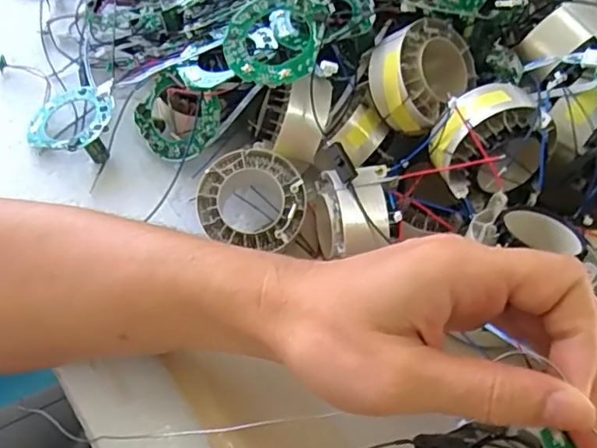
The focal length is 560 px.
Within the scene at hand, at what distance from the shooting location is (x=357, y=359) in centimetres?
20.6

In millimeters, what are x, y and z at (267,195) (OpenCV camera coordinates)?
(-22, -20, 388)

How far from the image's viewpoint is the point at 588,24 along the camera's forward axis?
0.34 m

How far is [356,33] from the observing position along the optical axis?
0.35 metres

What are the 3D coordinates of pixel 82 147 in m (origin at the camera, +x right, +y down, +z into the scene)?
(-0.151, -0.054, 0.386)

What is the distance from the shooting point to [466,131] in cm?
32.3

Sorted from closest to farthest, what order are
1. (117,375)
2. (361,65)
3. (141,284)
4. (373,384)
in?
(373,384)
(141,284)
(117,375)
(361,65)

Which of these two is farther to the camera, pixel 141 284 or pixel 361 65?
pixel 361 65

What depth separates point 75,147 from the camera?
0.38m

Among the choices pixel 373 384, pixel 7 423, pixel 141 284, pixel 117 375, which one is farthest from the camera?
pixel 7 423

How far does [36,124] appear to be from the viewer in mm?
401

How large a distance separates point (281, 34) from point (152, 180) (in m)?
0.13

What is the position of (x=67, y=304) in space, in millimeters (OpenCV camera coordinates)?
(-111, 39, 264)

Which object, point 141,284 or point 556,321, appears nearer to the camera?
point 556,321

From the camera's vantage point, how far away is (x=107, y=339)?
267 millimetres

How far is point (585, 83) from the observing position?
0.34 meters

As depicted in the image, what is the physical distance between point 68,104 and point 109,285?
0.692 ft

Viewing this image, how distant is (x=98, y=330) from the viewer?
26.6 centimetres

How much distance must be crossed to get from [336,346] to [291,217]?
0.14 meters

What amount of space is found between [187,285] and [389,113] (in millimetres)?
173

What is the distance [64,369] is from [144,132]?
17.7 centimetres

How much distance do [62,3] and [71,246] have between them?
12.62 inches

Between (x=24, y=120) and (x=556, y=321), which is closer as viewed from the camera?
(x=556, y=321)
